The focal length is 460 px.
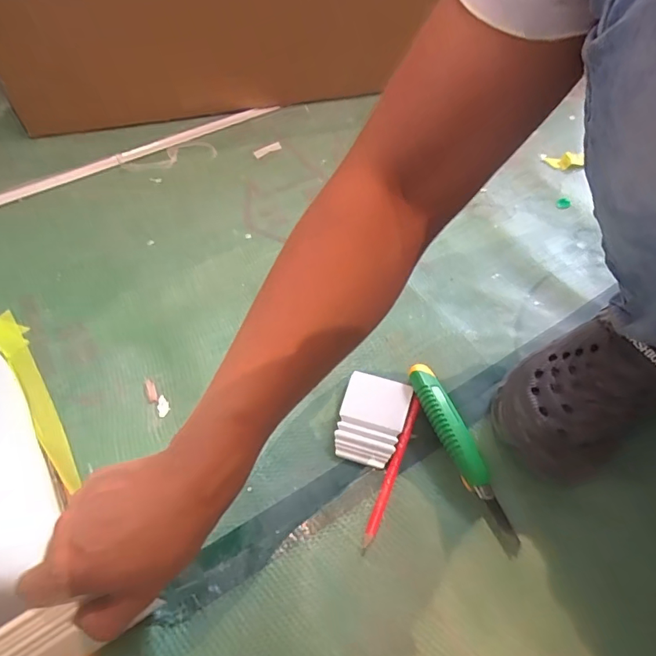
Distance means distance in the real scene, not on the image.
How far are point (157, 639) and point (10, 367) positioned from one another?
13.67 inches

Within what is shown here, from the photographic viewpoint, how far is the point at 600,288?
616 mm

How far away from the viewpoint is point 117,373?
0.526 metres

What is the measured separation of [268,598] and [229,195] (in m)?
0.562

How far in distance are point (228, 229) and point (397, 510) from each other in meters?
0.451

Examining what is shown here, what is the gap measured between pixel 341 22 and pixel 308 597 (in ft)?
3.101

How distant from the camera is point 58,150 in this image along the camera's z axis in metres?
0.792

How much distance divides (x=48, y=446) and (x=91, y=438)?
51 mm

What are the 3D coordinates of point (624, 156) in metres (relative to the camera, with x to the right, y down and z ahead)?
(0.121, -0.069, 0.186)

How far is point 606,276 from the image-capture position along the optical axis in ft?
2.055

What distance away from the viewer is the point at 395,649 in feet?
1.236

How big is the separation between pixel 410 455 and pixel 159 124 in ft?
2.397

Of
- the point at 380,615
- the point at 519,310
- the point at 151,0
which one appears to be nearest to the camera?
the point at 380,615

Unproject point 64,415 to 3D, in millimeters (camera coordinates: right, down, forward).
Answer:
(-272, 90, 479)

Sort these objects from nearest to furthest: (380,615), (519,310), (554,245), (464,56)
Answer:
1. (464,56)
2. (380,615)
3. (519,310)
4. (554,245)

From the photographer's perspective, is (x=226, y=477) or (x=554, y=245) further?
(x=554, y=245)

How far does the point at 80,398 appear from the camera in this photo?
49.4 cm

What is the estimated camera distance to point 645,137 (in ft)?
0.556

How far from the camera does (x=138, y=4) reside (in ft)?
2.433

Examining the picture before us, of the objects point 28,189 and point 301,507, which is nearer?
point 301,507

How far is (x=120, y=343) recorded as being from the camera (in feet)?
1.816

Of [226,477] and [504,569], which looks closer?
[226,477]

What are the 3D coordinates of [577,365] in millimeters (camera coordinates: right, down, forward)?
(253, 38, 460)
